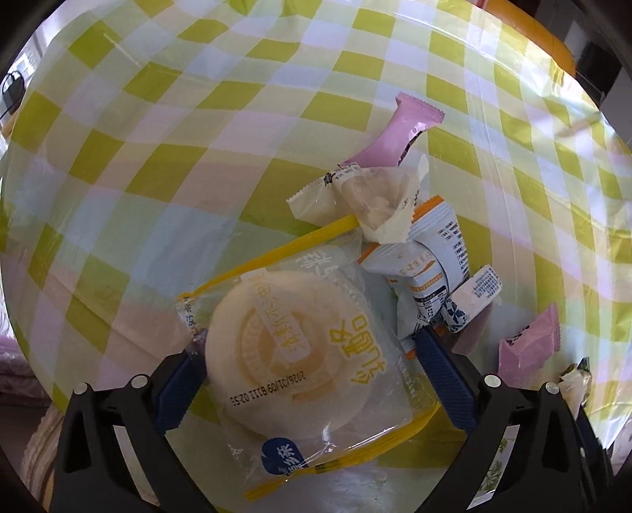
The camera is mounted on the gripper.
Relative to the camera, point (450, 293) is deeper than point (341, 441) by 2.9 centimeters.
Along the camera's viewing axis, point (192, 231) is 13.5 centimeters out.
Measured from the camera, point (482, 338) is 12.0 centimeters away.
Measured from the camera, the closer of point (126, 359) and point (394, 392) is point (394, 392).
Point (452, 410) appears at a camera distance of 6.6 centimeters.
